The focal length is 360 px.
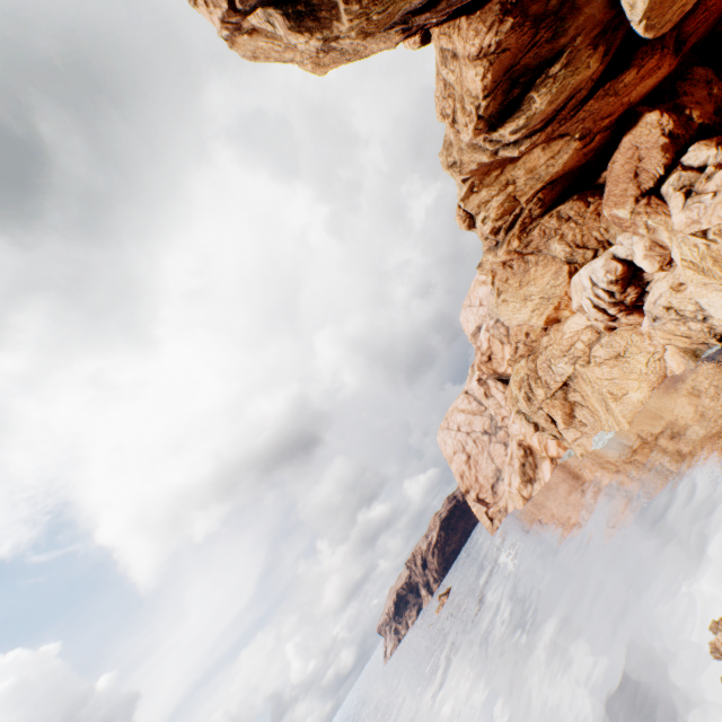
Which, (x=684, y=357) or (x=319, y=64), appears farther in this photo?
(x=684, y=357)

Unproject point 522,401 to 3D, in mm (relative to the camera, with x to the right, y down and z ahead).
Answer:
(28153, 6965, 62781)

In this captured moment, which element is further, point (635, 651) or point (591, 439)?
point (591, 439)

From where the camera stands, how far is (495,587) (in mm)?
57562

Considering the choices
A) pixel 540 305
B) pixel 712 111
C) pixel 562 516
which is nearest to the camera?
pixel 712 111

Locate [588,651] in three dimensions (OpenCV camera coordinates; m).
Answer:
(15.21, 19.44, 24.16)

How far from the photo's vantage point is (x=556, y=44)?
24281 millimetres

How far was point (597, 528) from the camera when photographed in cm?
3438

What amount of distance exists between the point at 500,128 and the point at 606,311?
1049 inches

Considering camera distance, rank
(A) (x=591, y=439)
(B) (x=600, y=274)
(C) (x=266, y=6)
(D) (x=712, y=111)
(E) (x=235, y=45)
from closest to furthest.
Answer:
(C) (x=266, y=6), (E) (x=235, y=45), (D) (x=712, y=111), (B) (x=600, y=274), (A) (x=591, y=439)

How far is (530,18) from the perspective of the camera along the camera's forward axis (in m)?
23.0

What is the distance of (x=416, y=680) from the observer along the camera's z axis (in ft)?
240

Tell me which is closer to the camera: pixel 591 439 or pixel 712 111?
pixel 712 111

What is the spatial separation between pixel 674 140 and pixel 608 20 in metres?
14.2

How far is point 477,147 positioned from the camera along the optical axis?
3644 cm

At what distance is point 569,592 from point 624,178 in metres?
38.5

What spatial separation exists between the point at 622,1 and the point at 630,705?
39886 mm

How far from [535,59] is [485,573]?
79326mm

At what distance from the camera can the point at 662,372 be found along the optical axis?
40.9 meters

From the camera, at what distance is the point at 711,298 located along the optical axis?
102ft

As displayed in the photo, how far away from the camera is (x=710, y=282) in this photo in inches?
1036

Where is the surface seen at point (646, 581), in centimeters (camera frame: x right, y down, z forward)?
(1794, 1383, 2264)

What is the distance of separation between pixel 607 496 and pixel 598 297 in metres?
23.2
